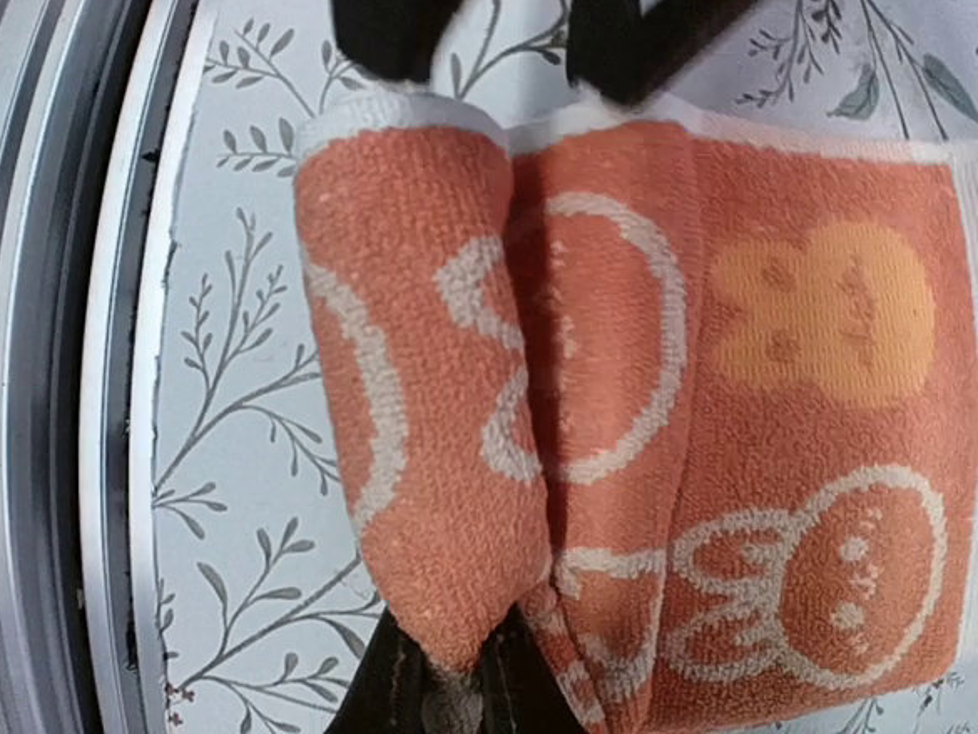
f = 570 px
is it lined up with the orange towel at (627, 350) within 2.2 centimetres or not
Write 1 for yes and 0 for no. 0
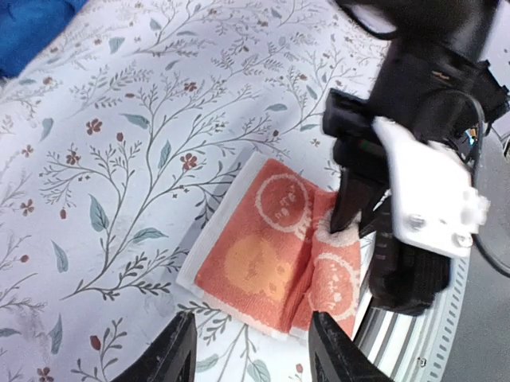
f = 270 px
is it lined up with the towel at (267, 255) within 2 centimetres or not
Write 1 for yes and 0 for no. 0
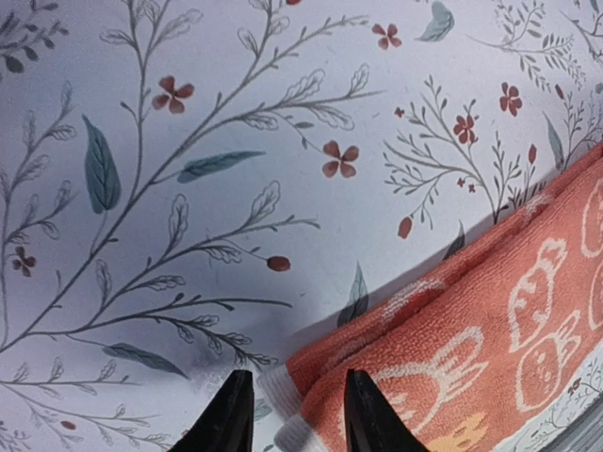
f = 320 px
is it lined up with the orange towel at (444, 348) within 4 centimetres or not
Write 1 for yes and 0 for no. 0
